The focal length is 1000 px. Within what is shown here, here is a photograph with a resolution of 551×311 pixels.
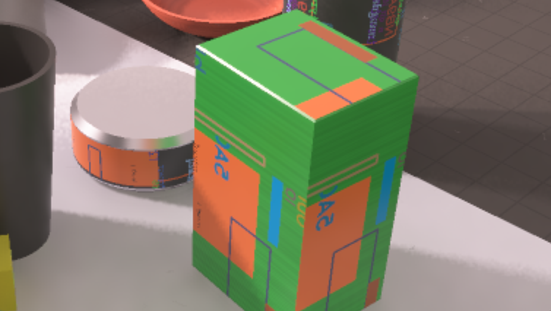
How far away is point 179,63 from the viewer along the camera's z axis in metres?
0.660

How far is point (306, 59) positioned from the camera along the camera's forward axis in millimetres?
419

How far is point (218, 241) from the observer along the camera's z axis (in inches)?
18.39

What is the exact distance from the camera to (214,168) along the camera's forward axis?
1.468 ft

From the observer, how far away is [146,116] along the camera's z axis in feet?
1.778

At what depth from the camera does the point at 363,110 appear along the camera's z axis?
39.9 centimetres
